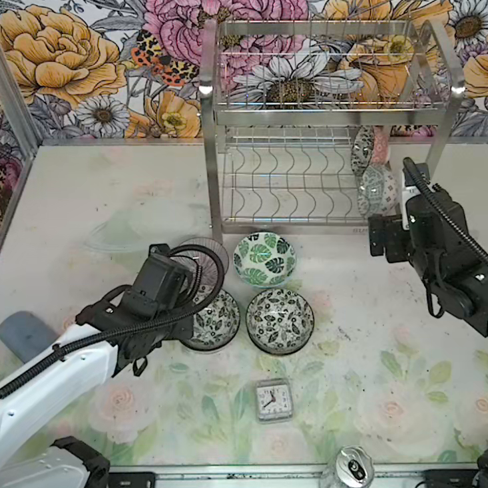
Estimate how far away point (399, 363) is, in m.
0.89
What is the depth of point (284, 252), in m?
0.99
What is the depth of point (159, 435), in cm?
81.2
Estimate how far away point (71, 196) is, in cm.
111.9
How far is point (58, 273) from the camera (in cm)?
98.5
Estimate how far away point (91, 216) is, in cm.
109.2
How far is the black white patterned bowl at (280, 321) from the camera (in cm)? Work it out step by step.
Physical size ~ 11.4 cm
Endpoints: (280, 287), (280, 355)
Size in the image = 355 - 287 = 68 px
Focal length ~ 510 px
Distance = focal length * physical size / size in the image = 510 * 11.4 / 68 = 85.5 cm
